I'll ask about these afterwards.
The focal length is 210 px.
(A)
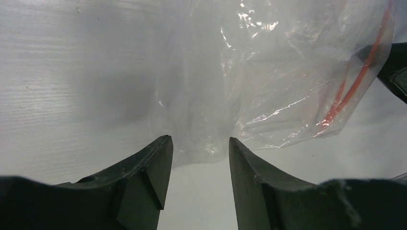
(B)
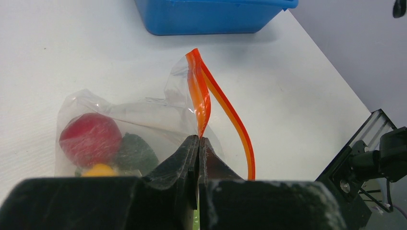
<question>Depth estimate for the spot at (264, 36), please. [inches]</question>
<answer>23.9 inches</answer>
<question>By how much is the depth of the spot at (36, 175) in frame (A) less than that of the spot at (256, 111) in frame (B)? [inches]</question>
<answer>12.2 inches</answer>
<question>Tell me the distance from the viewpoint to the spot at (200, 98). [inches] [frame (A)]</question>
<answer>7.6 inches</answer>
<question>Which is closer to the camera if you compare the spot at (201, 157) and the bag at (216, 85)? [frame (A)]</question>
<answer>The bag at (216, 85)</answer>
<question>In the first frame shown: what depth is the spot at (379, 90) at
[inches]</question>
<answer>12.9 inches</answer>
